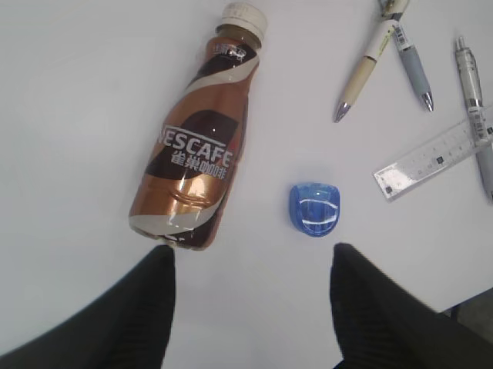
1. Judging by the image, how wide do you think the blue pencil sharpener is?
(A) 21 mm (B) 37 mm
B
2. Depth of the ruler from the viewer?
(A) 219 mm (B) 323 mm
B
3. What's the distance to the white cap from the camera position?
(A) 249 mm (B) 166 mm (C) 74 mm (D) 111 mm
A
